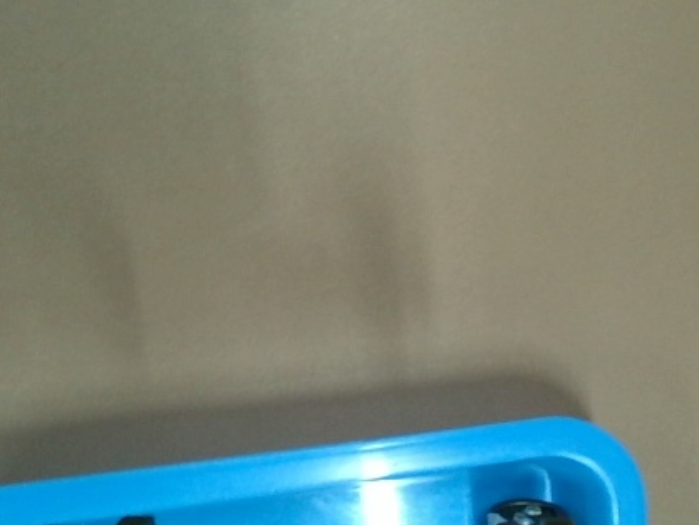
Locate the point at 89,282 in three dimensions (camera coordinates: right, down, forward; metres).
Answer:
(-0.087, 0.007, 0.224)

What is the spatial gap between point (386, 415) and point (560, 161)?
0.377ft

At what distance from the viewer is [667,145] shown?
0.247 meters

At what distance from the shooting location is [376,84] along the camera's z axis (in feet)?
0.767

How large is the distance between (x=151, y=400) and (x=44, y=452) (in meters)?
0.040

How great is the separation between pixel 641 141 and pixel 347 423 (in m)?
0.154

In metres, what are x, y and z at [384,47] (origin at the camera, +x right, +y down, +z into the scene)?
(0.013, -0.075, 0.234)

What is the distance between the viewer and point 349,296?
23.4 cm

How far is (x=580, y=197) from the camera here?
9.59 inches

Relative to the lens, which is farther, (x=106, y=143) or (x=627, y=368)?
(x=627, y=368)

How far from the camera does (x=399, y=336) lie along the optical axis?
0.237 m

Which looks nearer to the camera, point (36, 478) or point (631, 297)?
point (36, 478)

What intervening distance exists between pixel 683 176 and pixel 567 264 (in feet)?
0.192

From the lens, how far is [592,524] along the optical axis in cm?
22.4

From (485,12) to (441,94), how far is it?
0.034m

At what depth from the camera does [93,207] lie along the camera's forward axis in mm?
224

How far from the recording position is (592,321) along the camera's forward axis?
24.6 centimetres

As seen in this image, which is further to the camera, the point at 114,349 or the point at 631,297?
the point at 631,297

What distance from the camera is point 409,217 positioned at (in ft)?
0.775

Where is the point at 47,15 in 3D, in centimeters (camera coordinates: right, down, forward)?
(-9.7, -7.9, 22.1)

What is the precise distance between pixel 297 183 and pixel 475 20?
0.087 meters
